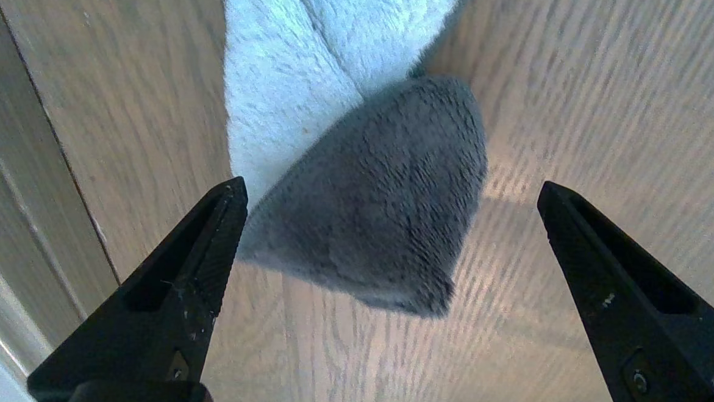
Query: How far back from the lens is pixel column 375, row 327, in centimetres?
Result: 26.6 centimetres
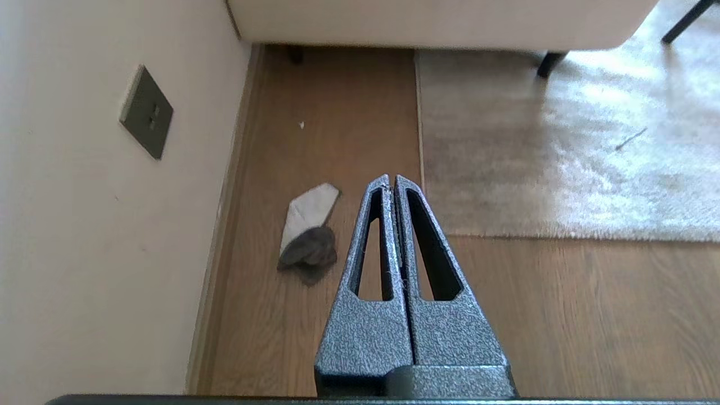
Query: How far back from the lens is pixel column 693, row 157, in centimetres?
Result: 85.8 centimetres
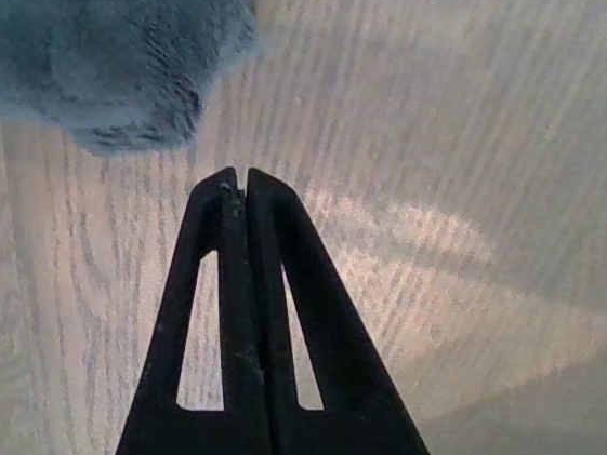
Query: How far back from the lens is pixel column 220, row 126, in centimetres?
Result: 28.3 centimetres
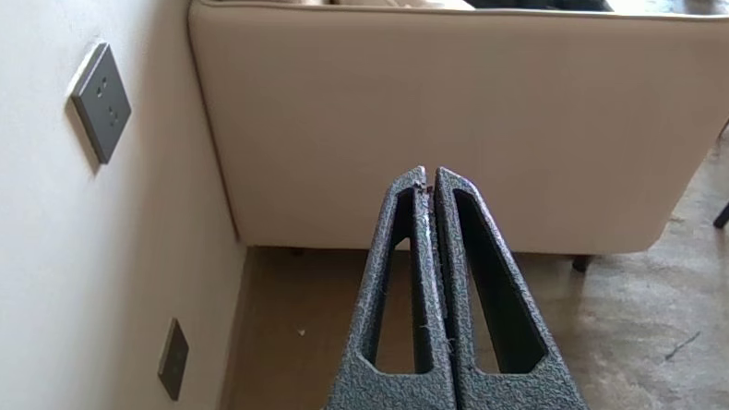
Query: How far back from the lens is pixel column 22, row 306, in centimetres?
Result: 45.5 centimetres
